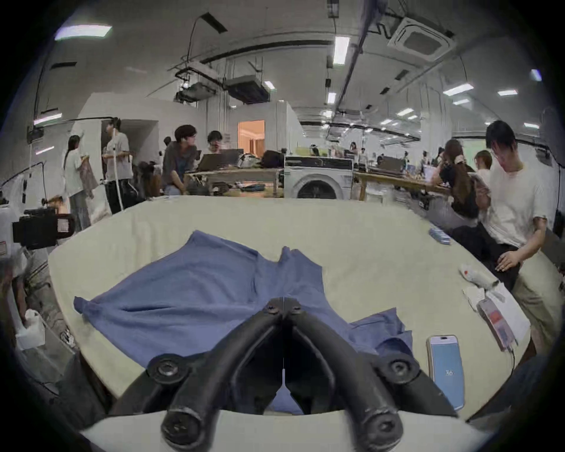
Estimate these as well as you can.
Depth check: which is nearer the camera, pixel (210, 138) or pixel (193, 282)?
pixel (193, 282)

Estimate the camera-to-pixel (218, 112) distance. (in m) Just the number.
4.92

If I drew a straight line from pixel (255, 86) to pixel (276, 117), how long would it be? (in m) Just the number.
1.56

